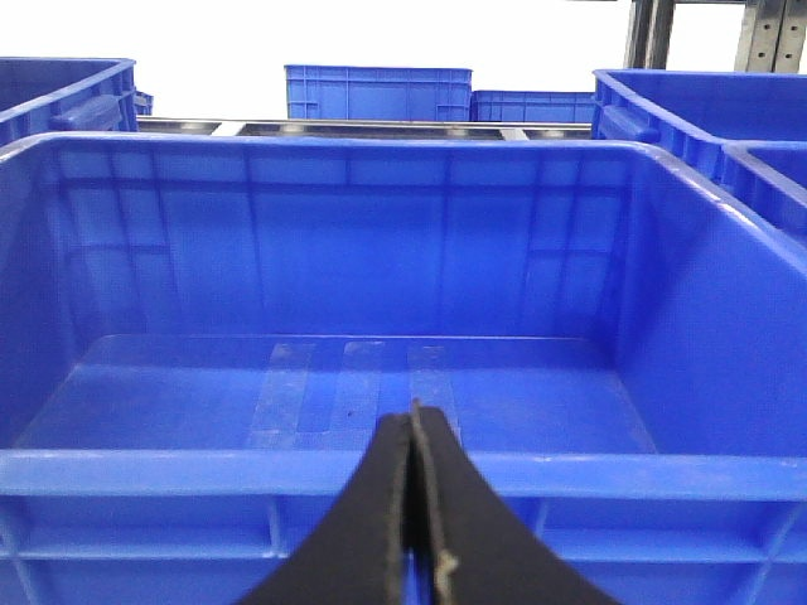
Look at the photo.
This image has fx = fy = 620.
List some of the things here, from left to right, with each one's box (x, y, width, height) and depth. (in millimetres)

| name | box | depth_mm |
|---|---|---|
| blue plastic bin | [0, 134, 807, 471] | 476 |
| blue plastic bin | [0, 58, 137, 87] | 691 |
| blue plastic bin | [285, 66, 187, 55] | 1185 |
| blue plastic bin | [470, 91, 124, 33] | 1370 |
| blue plastic bin | [593, 69, 214, 110] | 690 |
| blue plastic bin | [721, 142, 86, 103] | 363 |

